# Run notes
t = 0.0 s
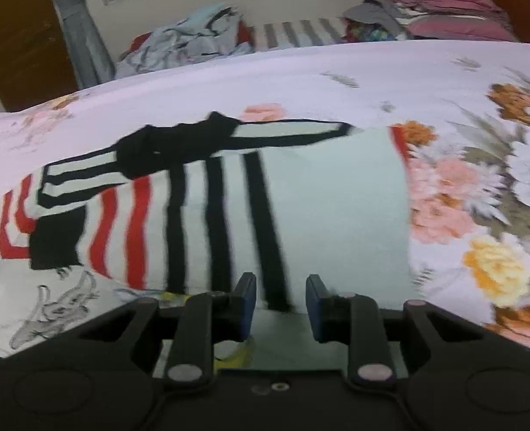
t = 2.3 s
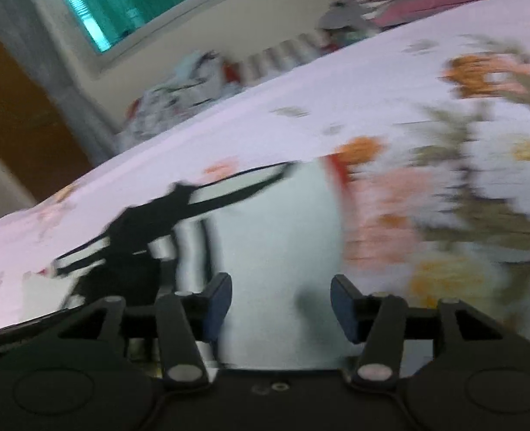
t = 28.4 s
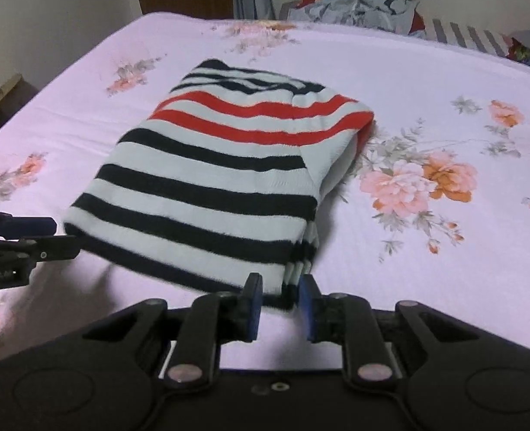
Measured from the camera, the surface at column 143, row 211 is 24.7 cm away.
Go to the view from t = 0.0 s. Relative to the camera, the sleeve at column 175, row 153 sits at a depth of 34.0 cm.
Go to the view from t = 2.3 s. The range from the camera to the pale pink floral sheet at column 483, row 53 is 31.6 cm.
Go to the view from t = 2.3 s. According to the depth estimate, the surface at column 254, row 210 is 31.1 cm from the camera.
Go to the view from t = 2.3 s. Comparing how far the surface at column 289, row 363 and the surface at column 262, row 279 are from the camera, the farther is the surface at column 262, row 279.
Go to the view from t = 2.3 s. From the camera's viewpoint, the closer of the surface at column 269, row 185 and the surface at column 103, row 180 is the surface at column 269, row 185.
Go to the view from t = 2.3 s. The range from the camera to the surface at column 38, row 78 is 147.8 cm.
